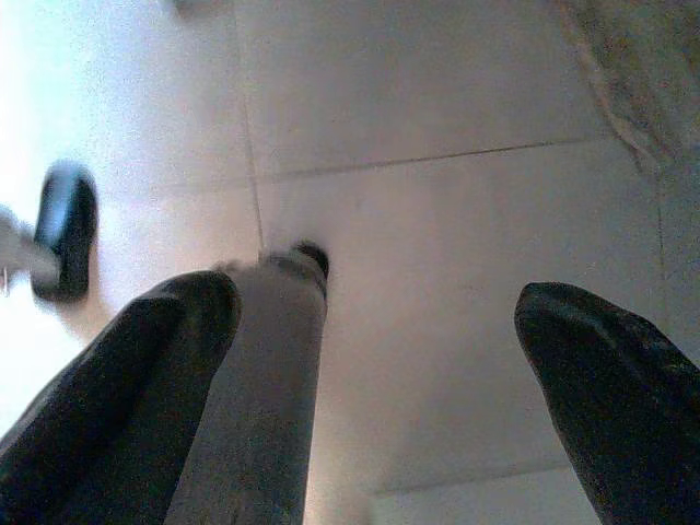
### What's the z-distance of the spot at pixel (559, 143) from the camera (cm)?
61.7 cm.

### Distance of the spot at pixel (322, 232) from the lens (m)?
0.607 m.

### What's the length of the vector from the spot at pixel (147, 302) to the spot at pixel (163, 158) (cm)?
57.3 cm.

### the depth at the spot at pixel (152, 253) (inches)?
23.9 in.

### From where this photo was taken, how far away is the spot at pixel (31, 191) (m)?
0.593 m.

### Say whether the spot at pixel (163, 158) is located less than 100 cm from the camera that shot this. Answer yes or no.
Yes.

